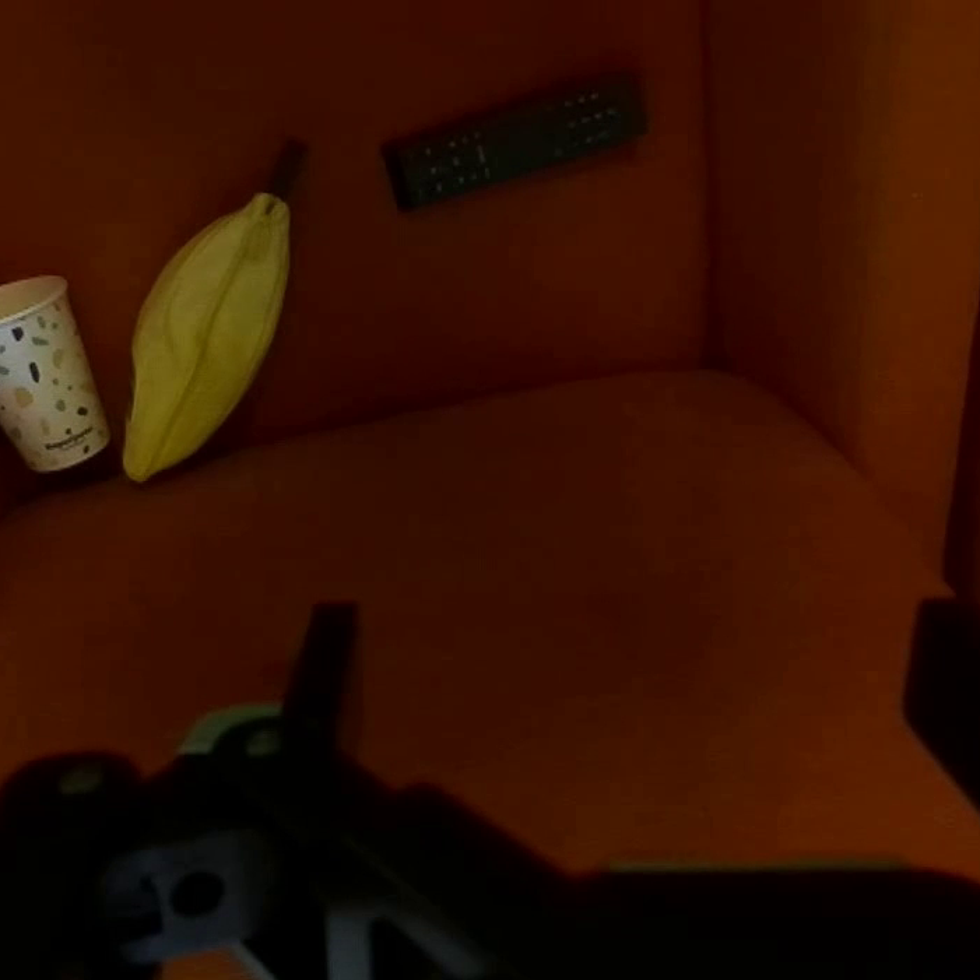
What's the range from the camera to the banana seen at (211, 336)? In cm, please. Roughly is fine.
Approximately 69 centimetres.
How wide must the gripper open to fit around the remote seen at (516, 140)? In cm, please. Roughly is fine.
Roughly 5 centimetres.
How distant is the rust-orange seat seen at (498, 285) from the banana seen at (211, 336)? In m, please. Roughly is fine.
Around 0.22 metres, point to point.
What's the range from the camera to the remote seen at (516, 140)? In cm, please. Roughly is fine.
The camera is 71 centimetres from the remote seen at (516, 140).
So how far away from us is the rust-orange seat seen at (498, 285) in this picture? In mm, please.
765 millimetres or so.
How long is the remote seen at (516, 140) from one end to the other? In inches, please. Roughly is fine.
Probably 7 inches.
